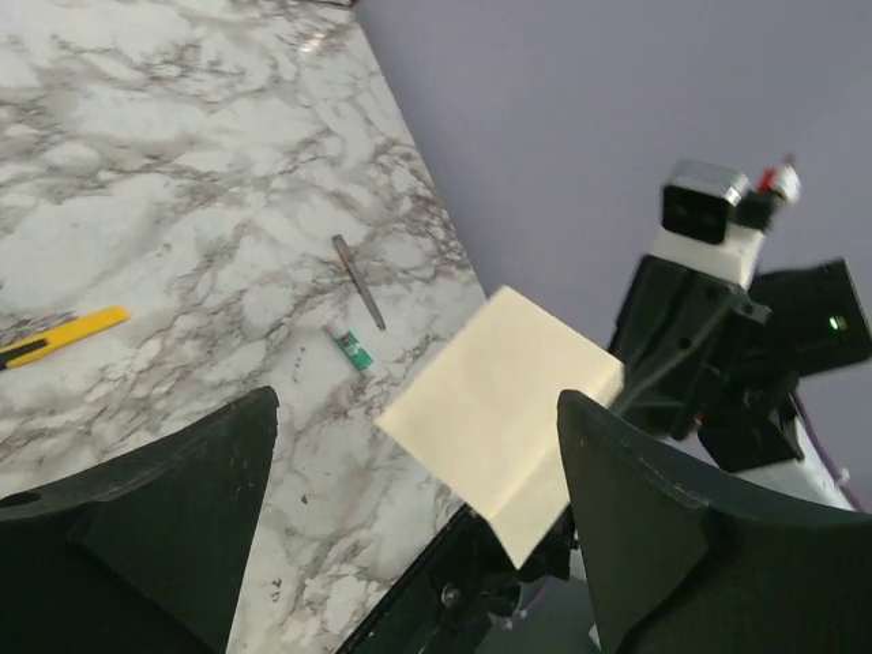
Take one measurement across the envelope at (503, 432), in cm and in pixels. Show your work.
Real size: about 10.4 cm
Opposite edges: (452, 488), (590, 341)
Size in the image = sqrt((590 - 452)^2 + (488 - 341)^2) = 202 px
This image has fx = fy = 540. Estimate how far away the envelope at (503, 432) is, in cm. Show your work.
Depth = focal length * real size / size in the image = 540 * 10.4 / 202 = 27.8 cm
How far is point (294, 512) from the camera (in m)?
0.523
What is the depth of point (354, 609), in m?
0.541
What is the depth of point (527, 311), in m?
0.283
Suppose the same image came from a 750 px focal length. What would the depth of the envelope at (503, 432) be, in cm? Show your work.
Depth = focal length * real size / size in the image = 750 * 10.4 / 202 = 38.6 cm
